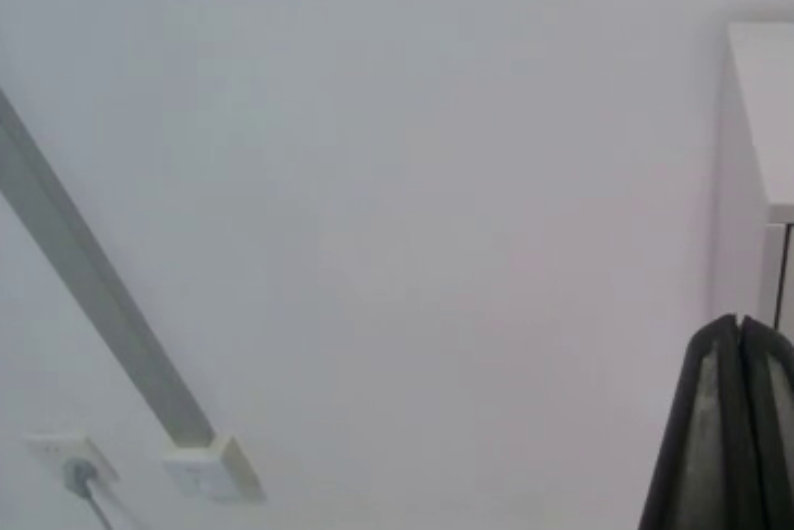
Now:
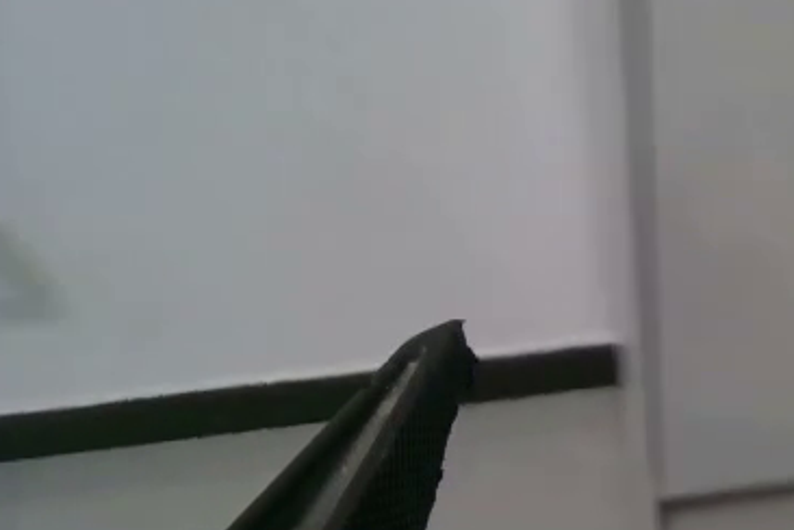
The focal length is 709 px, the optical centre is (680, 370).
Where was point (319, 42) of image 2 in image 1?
[507, 360]
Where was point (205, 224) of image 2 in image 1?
[387, 457]
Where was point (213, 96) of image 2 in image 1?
[419, 384]
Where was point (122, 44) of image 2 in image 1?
[365, 351]
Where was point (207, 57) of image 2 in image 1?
[422, 362]
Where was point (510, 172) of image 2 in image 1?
[630, 447]
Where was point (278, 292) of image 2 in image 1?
[428, 503]
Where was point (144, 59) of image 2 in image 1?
[377, 360]
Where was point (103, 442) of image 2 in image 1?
out of view
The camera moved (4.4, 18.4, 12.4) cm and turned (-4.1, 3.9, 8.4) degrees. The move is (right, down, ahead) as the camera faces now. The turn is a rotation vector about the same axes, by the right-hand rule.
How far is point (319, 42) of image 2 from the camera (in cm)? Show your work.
Same point in image 1: (507, 360)
Lens distortion: small
Corrected for the turn = (507, 360) rotated by (4.1, -3.9, -8.4) degrees = (451, 338)
Disparity in y = 338 - 42 = 296 px
Pixels from centre = 338 - 370 = -32 px
Depth = (focal length * move down - pixels from centre * move ahead) / disparity = (709 * 18.4 - (-32) * 12.4) / 296 = (13045.6 - (-396.8)) / 296 = 13442.4 / 296 = 45.4 cm
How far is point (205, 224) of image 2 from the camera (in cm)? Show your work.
Same point in image 1: (387, 457)
Lens distortion: small
Corrected for the turn = (387, 457) rotated by (4.1, -3.9, -8.4) degrees = (344, 454)
Disparity in y = 454 - 224 = 230 px
Pixels from centre = 454 - 370 = 84 px
Depth = (focal length * move down - pixels from centre * move ahead) / disparity = (709 * 18.4 - 84 * 12.4) / 230 = (13045.6 - 1041.6) / 230 = 12004 / 230 = 52.2 cm
